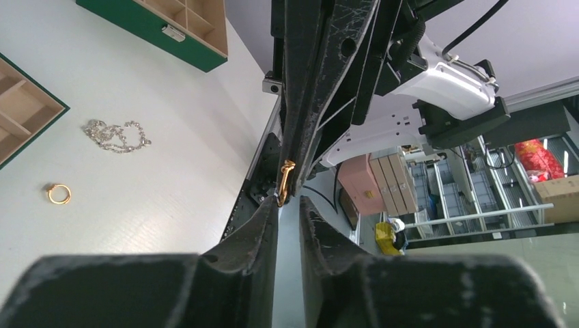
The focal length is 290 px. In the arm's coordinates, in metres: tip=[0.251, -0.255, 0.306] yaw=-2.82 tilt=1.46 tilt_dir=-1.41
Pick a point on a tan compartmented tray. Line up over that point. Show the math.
Tan compartmented tray: at (31, 108)
Where the gripper would land: (47, 260)
Gap right in the image ≈ -0.067 m
Gap up in the image ≈ 0.147 m
Image right, in the arm's axes = (cos(yaw), sin(yaw)) = (cos(-2.82), sin(-2.82)) = (-0.949, -0.316)
Image up, in the arm's axes = (-sin(yaw), cos(yaw)) = (0.316, -0.949)
Move = gap right · image right + gap up · image up = -0.067 · (-0.949, -0.316) + 0.147 · (0.316, -0.949) = (0.110, -0.118) m
New position = tip + move = (0.251, -0.255) + (0.110, -0.118) = (0.361, -0.373) m
Distance to move = √(0.110² + (-0.118)²) = 0.161 m
Lined up before the move (within 0.02 m)? 0.161 ≥ 0.02, so no
